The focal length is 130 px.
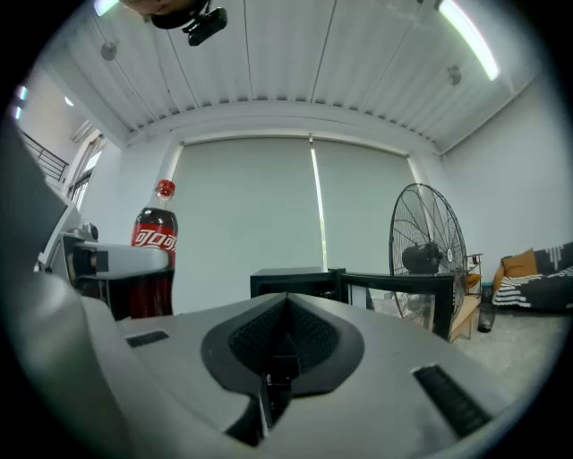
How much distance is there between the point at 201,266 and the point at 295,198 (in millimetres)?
1187

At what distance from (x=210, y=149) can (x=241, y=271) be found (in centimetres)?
158.4

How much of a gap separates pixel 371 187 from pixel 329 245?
0.966 m

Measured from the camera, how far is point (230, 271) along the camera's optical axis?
3.906 ft

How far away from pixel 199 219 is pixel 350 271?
5.504 feet

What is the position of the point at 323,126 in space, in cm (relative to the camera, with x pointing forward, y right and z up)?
(153.2, 48.1, 131.6)

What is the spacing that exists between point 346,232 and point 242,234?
3.506 ft

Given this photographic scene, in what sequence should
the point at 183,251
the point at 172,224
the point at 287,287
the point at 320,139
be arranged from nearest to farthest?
the point at 172,224 → the point at 287,287 → the point at 183,251 → the point at 320,139

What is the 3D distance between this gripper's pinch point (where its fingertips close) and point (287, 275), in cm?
45.6

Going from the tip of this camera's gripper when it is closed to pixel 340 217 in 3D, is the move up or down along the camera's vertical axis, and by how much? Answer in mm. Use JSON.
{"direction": "up", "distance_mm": 144}

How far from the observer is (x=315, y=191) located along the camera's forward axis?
1.447 meters

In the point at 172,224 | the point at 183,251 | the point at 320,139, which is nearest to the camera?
the point at 172,224

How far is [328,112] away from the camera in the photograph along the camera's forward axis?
1.441 meters

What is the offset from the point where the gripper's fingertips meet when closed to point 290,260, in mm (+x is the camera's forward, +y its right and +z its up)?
(1147, 36, -275)

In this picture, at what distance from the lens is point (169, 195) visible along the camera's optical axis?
16.2 cm

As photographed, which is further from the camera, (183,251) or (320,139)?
(320,139)

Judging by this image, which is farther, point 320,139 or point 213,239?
point 320,139

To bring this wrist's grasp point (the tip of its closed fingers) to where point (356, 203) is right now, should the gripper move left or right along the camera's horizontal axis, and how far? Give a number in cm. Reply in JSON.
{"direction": "right", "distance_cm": 81.4}

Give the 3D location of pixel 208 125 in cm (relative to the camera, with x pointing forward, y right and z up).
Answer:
(139.6, -105.4, 133.9)

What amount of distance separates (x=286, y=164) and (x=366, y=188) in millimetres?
1041

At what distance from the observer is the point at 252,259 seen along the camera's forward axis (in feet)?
4.038

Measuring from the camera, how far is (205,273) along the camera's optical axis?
1164 mm

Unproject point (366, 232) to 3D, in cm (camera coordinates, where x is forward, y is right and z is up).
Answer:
(139.1, 88.9, -7.7)

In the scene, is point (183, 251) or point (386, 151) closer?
point (183, 251)

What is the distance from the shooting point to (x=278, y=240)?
4.230 ft

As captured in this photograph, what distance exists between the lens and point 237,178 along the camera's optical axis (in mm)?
1422

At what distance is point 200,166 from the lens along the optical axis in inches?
56.86
